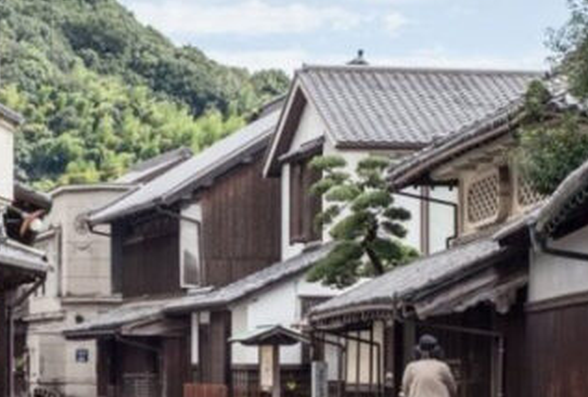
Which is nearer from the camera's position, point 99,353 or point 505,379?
point 505,379

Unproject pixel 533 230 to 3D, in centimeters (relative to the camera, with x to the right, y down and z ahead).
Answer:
(277, 38, 2133)

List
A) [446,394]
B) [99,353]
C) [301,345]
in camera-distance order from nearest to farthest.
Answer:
[446,394]
[301,345]
[99,353]

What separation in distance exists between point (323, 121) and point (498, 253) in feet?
59.7

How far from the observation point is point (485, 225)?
109 ft

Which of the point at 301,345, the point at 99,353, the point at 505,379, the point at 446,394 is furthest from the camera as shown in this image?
the point at 99,353

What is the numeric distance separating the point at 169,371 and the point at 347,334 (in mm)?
19209

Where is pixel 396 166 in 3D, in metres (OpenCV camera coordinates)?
(2.06, -0.65, 37.23)

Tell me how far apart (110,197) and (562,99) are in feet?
146

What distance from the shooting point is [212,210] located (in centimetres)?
5453

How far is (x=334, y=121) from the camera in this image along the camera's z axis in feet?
149

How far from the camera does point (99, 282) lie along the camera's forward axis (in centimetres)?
6656

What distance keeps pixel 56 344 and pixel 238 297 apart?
22.5m

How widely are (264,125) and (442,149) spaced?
83.6ft

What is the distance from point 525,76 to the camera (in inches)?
1955

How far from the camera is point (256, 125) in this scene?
59.1 m

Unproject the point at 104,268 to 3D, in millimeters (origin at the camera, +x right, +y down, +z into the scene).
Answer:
(-6936, 2545, 66598)

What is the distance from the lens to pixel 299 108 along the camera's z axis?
4911cm

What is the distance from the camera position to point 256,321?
4765 centimetres

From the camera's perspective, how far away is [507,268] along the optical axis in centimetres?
2783

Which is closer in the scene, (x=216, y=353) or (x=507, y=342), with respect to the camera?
(x=507, y=342)

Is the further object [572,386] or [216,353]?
[216,353]

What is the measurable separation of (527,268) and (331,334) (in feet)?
42.5
